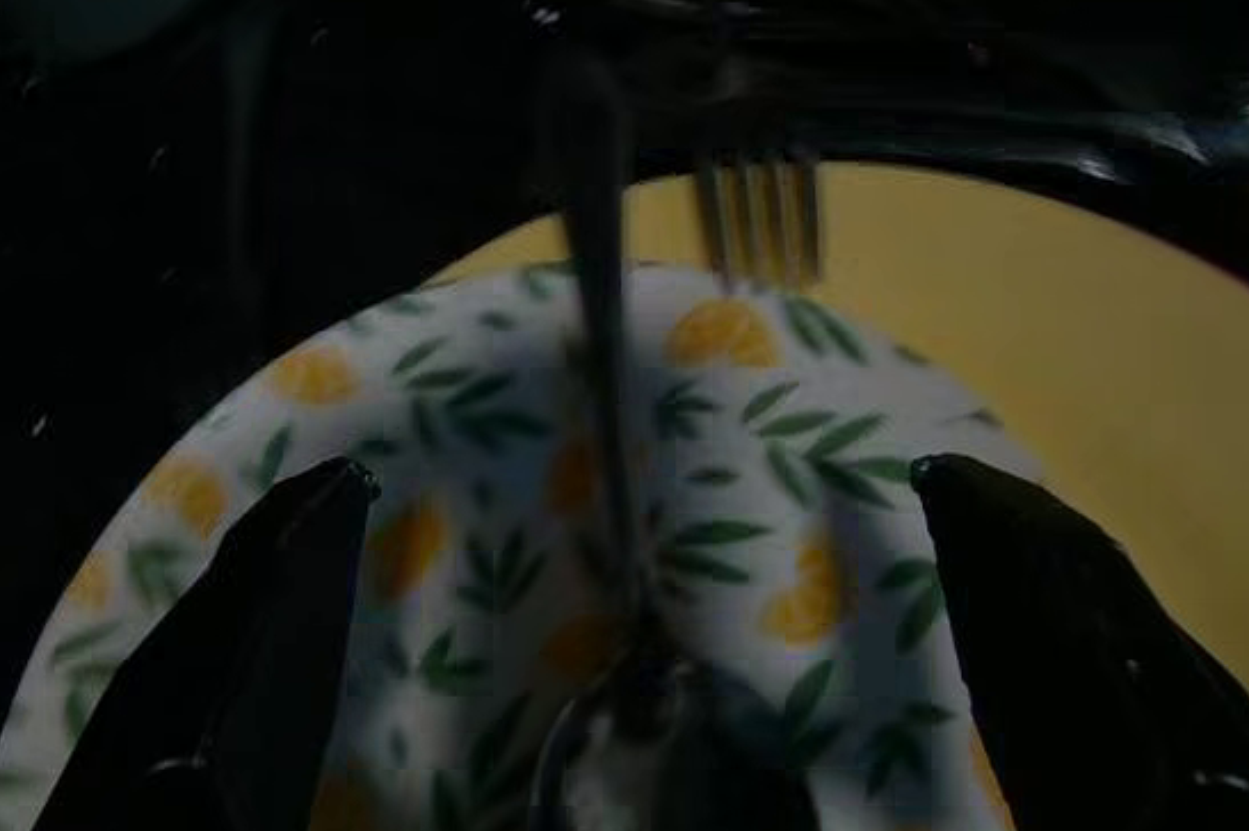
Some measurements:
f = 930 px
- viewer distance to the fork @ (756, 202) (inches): 6.3
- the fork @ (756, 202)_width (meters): 0.020
